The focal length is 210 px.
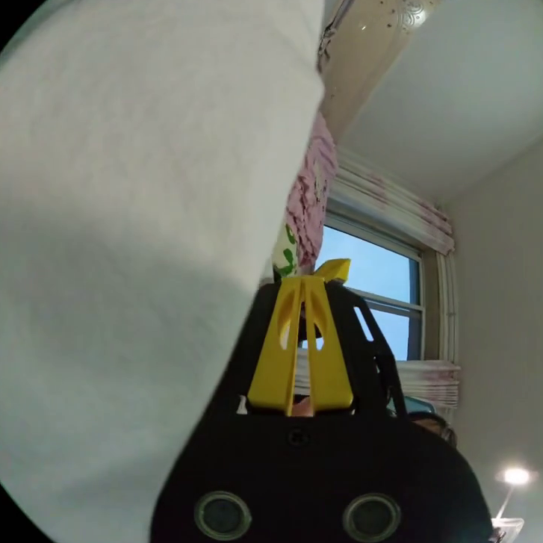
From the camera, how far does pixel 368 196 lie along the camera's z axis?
2.58m

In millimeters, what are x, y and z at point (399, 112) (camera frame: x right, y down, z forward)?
(1654, -2219, 2017)

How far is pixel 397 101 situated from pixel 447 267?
106.53 inches

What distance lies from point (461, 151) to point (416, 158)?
76.3cm

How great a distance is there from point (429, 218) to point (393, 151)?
1251 millimetres

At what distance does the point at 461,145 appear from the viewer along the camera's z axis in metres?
1.91

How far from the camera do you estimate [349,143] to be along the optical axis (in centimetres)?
279.8

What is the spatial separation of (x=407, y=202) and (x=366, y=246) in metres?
1.00

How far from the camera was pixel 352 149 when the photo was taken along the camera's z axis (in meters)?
2.87

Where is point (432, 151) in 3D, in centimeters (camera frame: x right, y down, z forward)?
(238.4, -188.0, 227.6)

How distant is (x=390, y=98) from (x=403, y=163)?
1129 millimetres

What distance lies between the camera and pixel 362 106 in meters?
2.16

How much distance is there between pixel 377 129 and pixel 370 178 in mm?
781

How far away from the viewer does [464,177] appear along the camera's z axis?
7.579ft

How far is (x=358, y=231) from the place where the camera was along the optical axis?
116.97 inches

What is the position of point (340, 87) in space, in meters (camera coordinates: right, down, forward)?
(0.809, -2.437, 2.024)

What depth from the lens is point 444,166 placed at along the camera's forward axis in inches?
93.66

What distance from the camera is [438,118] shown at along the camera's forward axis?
1.79 m
